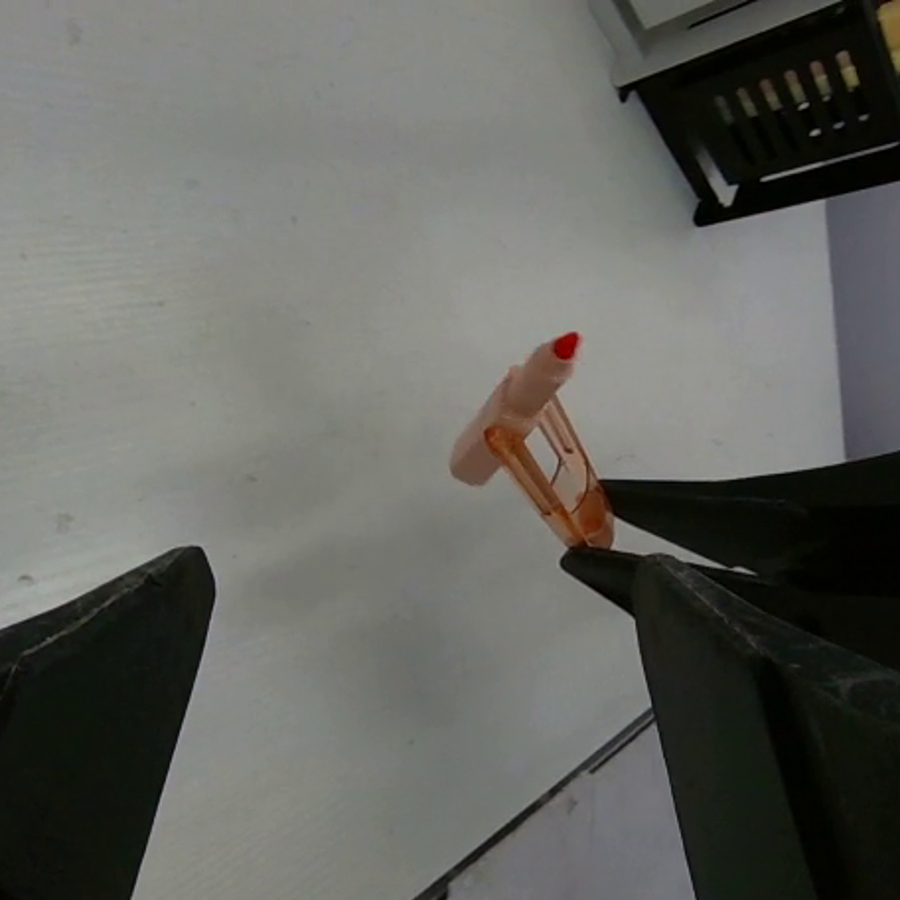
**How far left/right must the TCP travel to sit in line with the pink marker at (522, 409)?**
2.4cm right or so.

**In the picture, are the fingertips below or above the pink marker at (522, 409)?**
In the picture, the fingertips are below the pink marker at (522, 409).

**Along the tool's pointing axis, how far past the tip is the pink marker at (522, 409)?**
The pink marker at (522, 409) is 5.9cm ahead.

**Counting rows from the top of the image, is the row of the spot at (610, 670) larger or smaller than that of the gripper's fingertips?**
The row number is larger for the spot at (610, 670).

